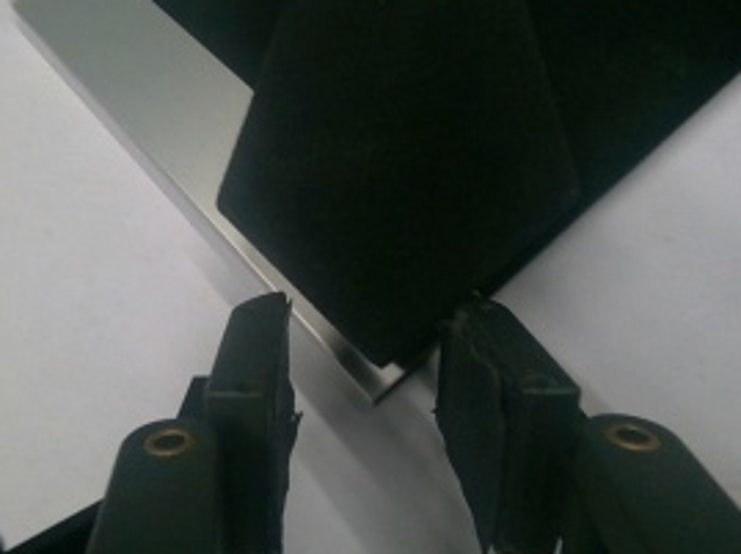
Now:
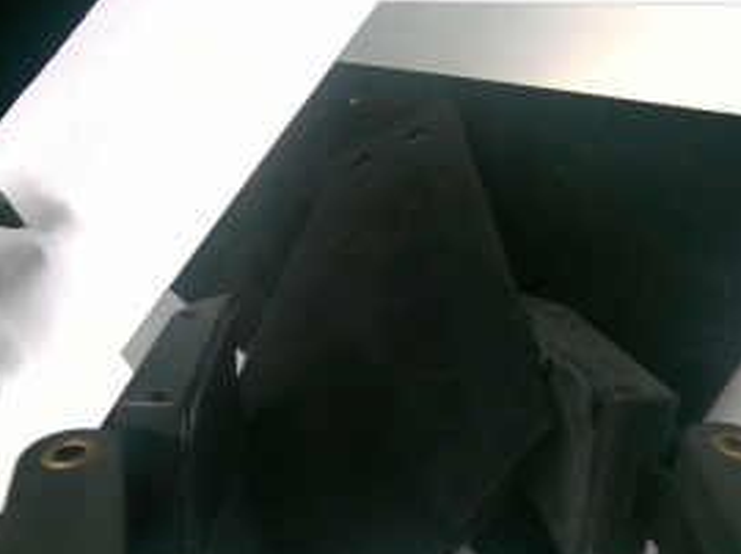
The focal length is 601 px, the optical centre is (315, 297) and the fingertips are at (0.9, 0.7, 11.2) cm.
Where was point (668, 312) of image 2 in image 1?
[628, 83]
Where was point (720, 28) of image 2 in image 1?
out of view
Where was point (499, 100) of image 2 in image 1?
out of view
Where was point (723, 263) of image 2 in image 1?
[682, 52]
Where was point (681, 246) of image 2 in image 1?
[654, 34]
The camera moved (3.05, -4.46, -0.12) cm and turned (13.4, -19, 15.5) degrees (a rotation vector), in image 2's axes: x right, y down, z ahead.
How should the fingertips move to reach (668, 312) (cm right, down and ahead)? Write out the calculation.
Match in image 1: (628, 83)
Lens distortion: small
Corrected for the turn = (628, 83) rotated by (-13.4, 19, -15.5) degrees = (832, 83)
Shift in y = 83 − 312 = -229 px
Pixels from centre = 83 − 297 = -214 px
Depth = (focal length × move down − pixels from centre × move ahead) / shift = (601 × (-4.46) − (-214) × (-0.12)) / (-229) = (-2680.46 − 25.68) / (-229) = -2706.14 / (-229) = 11.8 cm
Right of the camera = (x − centre x) × depth / focal length = (668 − 315) × 11.8 / 601 = 6.9 cm
Down from the camera = (y − centre y) × depth / focal length = (312 − 297) × 11.8 / 601 = 0.3 cm
Offset = (right, down, depth) − fingertips = (6.9, 0.3, 11.8) − (0.9, 0.7, 11.2) = (6.0, -0.4, 0.6) cm
If I closed now, would that point be between the fingertips? no
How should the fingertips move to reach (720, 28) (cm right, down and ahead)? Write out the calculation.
Match in image 1: out of view, so can't triangulate
Depth by eye ≈ 13.9 cm
Right of the camera ≈ 9.5 cm
Down from the camera ≈ -6.3 cm
Offset = (right, down, depth) − fingertips = (9.5, -6.3, 13.9) − (0.9, 0.7, 11.2) = (8.6, -7.0, 2.7) cm
If I closed now, would that point be between the fingertips? no
